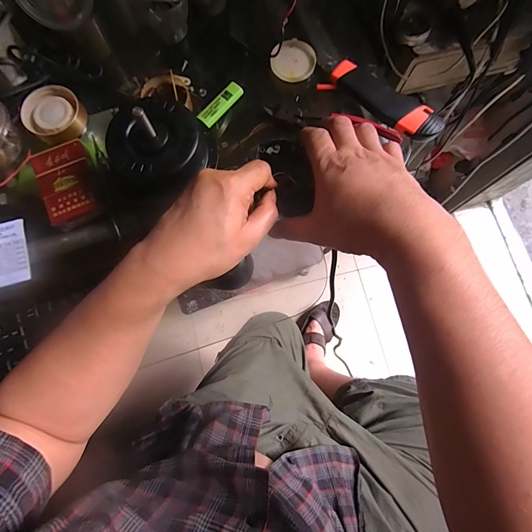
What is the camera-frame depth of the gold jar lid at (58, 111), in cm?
37.2
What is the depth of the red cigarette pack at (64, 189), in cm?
35.0
